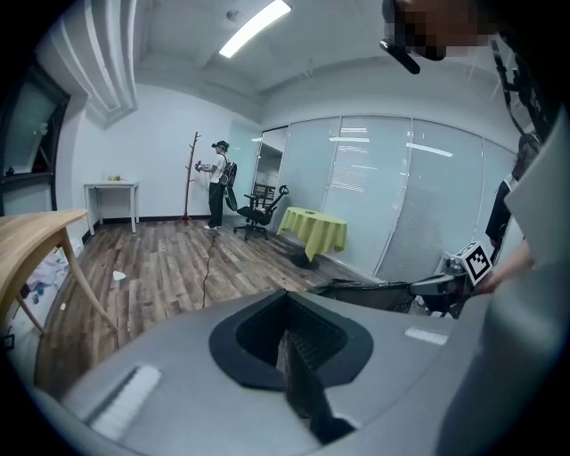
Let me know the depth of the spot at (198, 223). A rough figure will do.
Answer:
roughly 253 cm
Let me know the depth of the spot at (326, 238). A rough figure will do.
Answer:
roughly 144 cm
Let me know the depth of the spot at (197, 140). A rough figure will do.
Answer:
roughly 207 cm
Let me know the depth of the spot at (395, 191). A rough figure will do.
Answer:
roughly 148 cm
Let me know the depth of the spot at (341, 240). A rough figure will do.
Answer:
roughly 151 cm
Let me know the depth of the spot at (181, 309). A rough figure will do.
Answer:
roughly 77 cm
